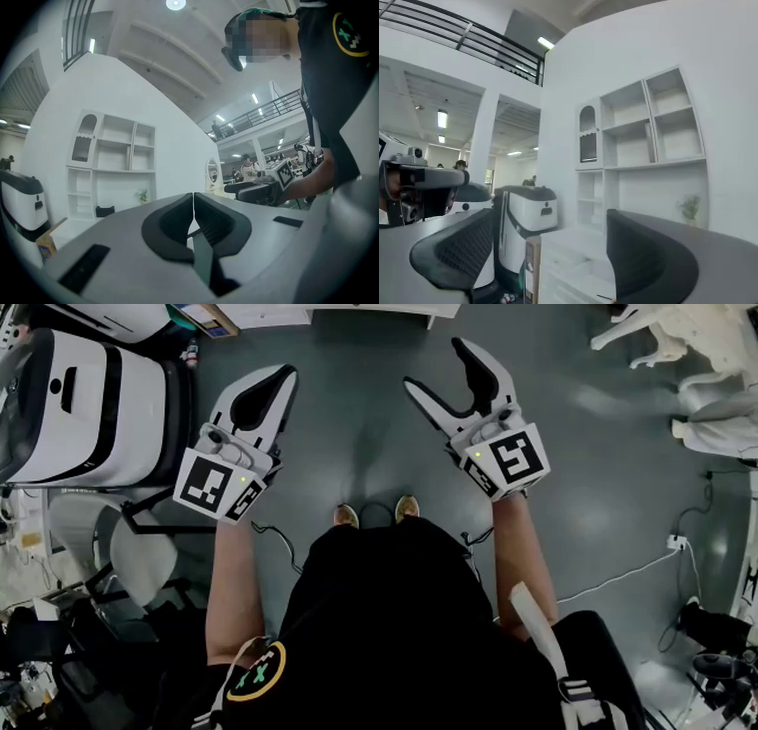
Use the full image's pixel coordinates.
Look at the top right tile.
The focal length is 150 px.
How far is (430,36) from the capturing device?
4.311 ft

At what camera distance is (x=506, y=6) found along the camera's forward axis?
2388 millimetres

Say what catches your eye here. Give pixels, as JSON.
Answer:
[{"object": "cabinet", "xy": [570, 280]}]

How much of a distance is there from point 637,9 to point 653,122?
1.656 m

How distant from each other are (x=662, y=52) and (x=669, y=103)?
0.548m

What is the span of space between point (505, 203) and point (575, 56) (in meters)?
2.235

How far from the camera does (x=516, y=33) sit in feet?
9.545

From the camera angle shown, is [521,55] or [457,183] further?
[521,55]

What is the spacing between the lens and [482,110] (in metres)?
1.754

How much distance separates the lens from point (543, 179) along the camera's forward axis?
211.8cm

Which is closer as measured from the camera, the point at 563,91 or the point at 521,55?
the point at 563,91

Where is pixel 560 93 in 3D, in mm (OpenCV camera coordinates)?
(-121, -882, 2174)

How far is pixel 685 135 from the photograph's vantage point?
3.330 feet

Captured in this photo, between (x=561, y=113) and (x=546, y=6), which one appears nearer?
(x=561, y=113)

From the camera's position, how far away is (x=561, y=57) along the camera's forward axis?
2.321 metres

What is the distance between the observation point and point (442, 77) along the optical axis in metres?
1.444

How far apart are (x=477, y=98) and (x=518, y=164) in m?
3.152

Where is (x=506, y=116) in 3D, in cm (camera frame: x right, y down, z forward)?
(-127.0, -72.4, 291.3)
